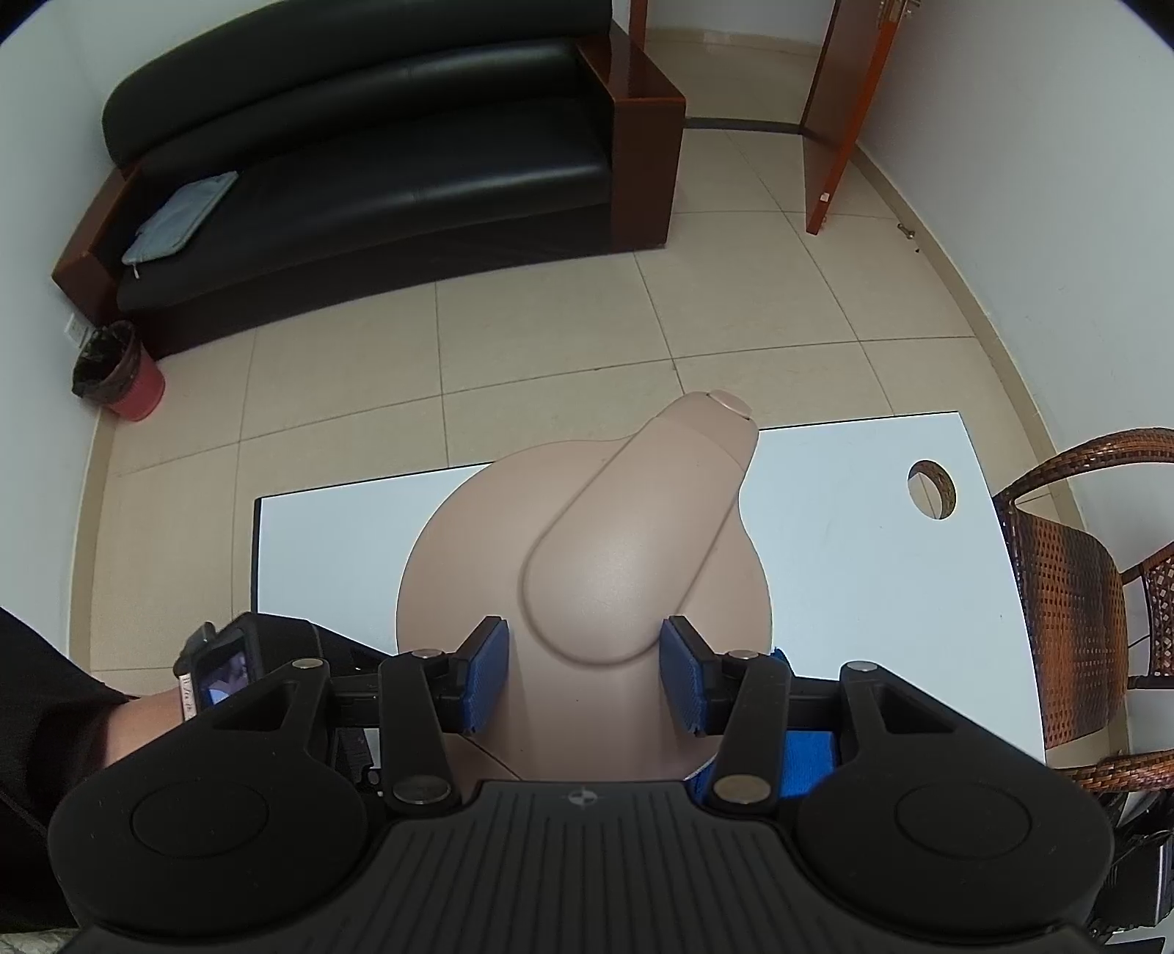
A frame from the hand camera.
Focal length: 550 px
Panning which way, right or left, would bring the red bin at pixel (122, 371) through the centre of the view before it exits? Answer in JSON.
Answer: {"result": "left"}
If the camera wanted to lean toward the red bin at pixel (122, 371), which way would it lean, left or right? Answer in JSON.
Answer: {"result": "left"}
